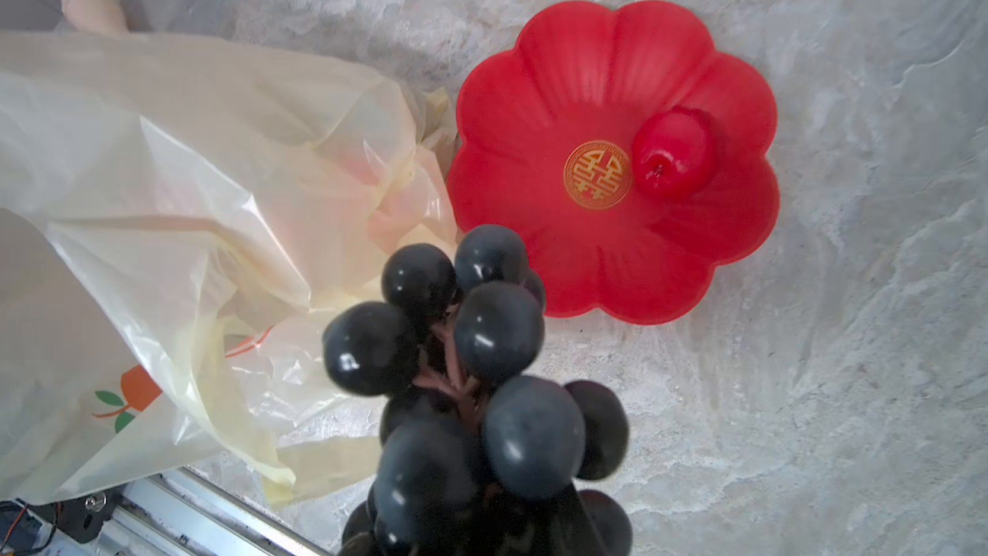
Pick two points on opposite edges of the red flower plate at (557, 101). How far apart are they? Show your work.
True size ~ 23.4 cm
Edge pixels: (511, 50), (722, 263)
Size in the image = sqrt((722 - 511)**2 + (263 - 50)**2) = 300 px
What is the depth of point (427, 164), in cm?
29.0
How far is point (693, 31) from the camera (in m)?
0.327
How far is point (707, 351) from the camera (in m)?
0.324
